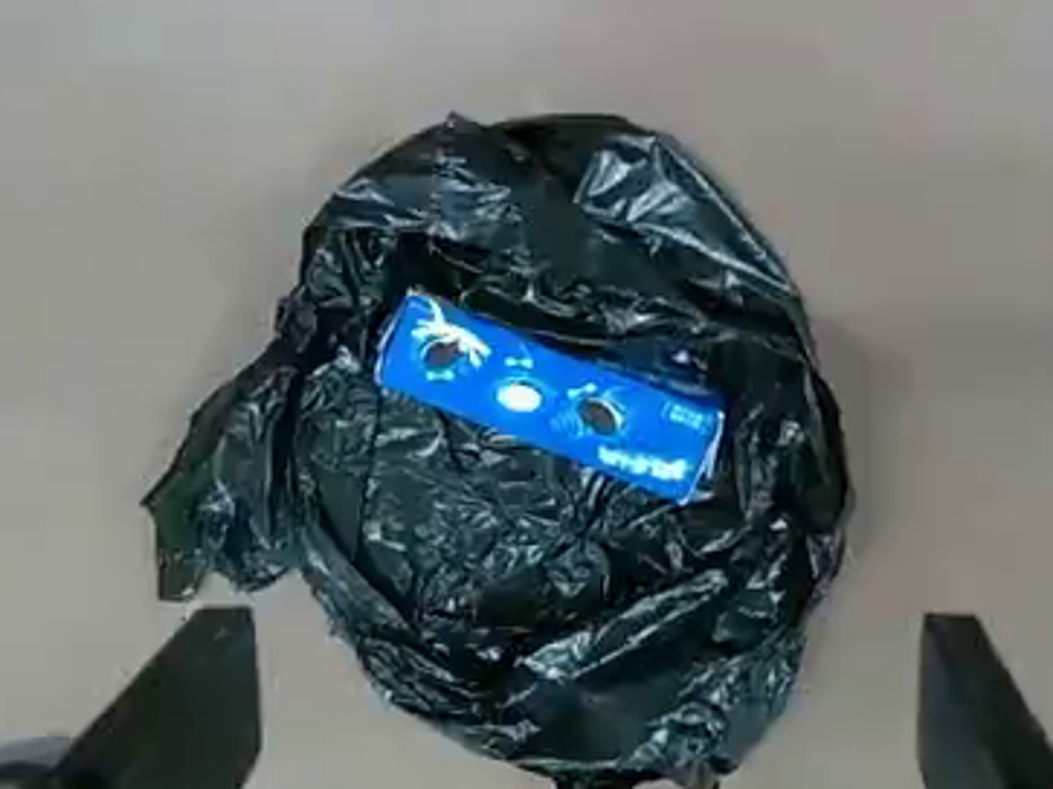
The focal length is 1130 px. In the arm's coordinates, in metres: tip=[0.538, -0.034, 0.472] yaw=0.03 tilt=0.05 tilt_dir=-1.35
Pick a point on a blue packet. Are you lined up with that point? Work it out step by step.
Blue packet: at (552, 395)
Where the gripper would land: (645, 219)
Error right in the picture: about -0.049 m
Error up in the picture: about -0.090 m
Picture right, in the arm's axes = (cos(yaw), sin(yaw)) = (cos(0.03), sin(0.03)) = (1.000, 0.030)
Picture up, in the arm's axes = (-sin(yaw), cos(yaw)) = (-0.030, 1.000)
Move = error right * picture right + error up * picture up = -0.049 * (1.000, 0.030) + (-0.090) * (-0.030, 1.000) = (-0.046, -0.091) m
Target = tip + move = (0.538, -0.034) + (-0.046, -0.091) = (0.492, -0.125) m
Length of the move = sqrt((-0.046)^2 + (-0.091)^2) = 0.102 m
Lined up (within 0.02 m)? 0.102 >= 0.02, so no
